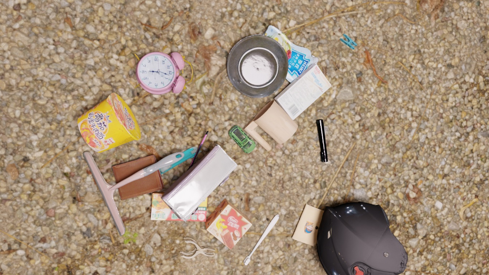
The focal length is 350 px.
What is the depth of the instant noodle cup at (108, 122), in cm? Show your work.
Edges: (83, 139), (132, 111)
Real size ≈ 14.6 cm
Size in the image = √((132 − 83)² + (139 − 111)²) = 56 px
Depth = focal length × real size / size in the image = 350 × 14.6 / 56 = 91.2 cm
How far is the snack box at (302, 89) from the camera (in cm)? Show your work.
Edges: (283, 110), (324, 74)
Real size ≈ 15.8 cm
Size in the image = √((324 − 283)² + (110 − 74)²) = 55 px
Depth = focal length × real size / size in the image = 350 × 15.8 / 55 = 100.5 cm
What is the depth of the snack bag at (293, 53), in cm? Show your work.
Edges: (269, 25), (303, 71)
Real size ≈ 16.8 cm
Size in the image = √((303 − 269)² + (71 − 25)²) = 57 px
Depth = focal length × real size / size in the image = 350 × 16.8 / 57 = 103.2 cm
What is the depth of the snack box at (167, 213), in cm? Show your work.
Edges: (151, 206), (206, 210)
Real size ≈ 15.9 cm
Size in the image = √((206 − 151)² + (210 − 206)²) = 55 px
Depth = focal length × real size / size in the image = 350 × 15.9 / 55 = 101.2 cm
